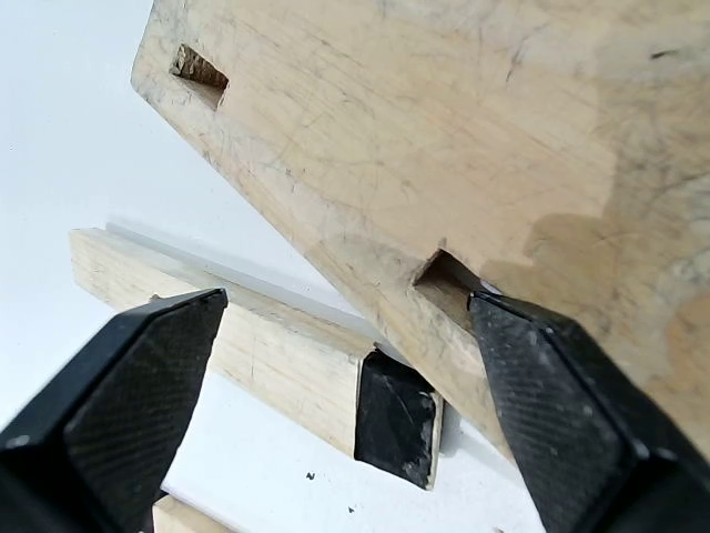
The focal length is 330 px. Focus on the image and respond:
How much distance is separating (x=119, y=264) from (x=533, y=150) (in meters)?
0.185

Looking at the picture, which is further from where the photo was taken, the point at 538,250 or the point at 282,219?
the point at 282,219

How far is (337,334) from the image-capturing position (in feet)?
0.423

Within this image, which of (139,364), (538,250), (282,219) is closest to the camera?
(139,364)

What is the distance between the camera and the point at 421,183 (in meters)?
0.095

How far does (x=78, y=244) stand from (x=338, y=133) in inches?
7.03

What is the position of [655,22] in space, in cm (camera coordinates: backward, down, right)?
(-7.2, -5.8, 6.7)

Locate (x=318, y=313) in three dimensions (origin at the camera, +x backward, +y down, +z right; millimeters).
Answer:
(-139, 12, -15)

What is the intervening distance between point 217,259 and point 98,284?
0.255ft

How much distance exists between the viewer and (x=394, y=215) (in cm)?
9.9

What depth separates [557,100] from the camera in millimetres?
79

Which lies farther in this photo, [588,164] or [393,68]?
[393,68]

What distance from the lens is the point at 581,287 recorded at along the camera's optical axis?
0.261 ft

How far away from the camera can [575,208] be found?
7.9 centimetres

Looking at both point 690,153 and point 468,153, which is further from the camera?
point 468,153

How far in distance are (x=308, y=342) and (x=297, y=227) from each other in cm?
4.2

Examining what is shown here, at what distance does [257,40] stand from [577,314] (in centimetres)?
13.8

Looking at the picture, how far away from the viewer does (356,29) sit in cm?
10.8

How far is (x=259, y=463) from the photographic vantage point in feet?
0.515

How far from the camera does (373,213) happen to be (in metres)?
0.102

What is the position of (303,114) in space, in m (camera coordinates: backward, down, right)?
(-0.116, -0.058, -0.018)

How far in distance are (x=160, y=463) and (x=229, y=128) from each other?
117mm

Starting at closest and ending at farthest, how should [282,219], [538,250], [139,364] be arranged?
[139,364], [538,250], [282,219]
